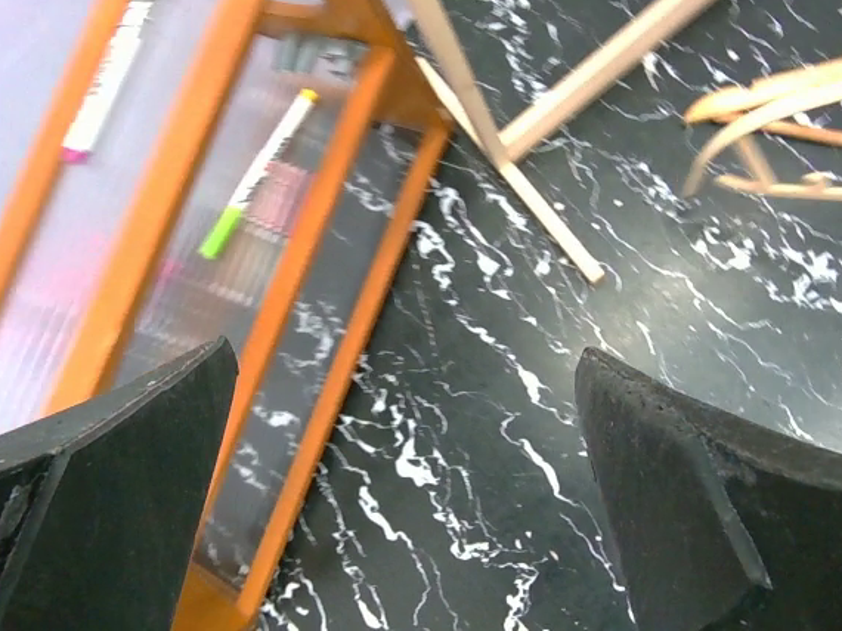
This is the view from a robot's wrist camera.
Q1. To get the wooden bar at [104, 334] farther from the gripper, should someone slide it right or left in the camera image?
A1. Left

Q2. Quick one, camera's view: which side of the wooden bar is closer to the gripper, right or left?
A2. Right

